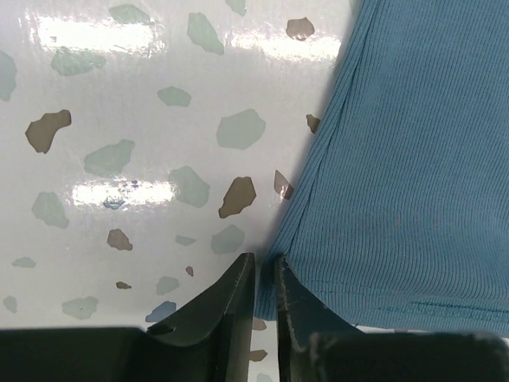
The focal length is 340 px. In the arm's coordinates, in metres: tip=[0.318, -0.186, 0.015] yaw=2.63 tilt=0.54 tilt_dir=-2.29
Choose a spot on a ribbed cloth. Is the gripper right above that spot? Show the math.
Ribbed cloth: pixel (418, 223)
Going straight down, the gripper lands at: (263, 257)
Gap right in the image ≈ 0.072 m
Gap up in the image ≈ 0.013 m
Image right, in the arm's axes = (cos(yaw), sin(yaw)) = (cos(2.63), sin(2.63)) = (-0.872, 0.490)
Image up, in the arm's axes = (-sin(yaw), cos(yaw)) = (-0.490, -0.872)
Move = gap right * image right + gap up * image up = 0.072 * (-0.872, 0.490) + 0.013 * (-0.490, -0.872) = (-0.069, 0.024) m
New position = tip + move = (0.318, -0.186) + (-0.069, 0.024) = (0.249, -0.162) m
Distance to move = sqrt((-0.069)^2 + 0.024^2) = 0.073 m
Lined up (within 0.02 m)? 0.073 >= 0.02, so no
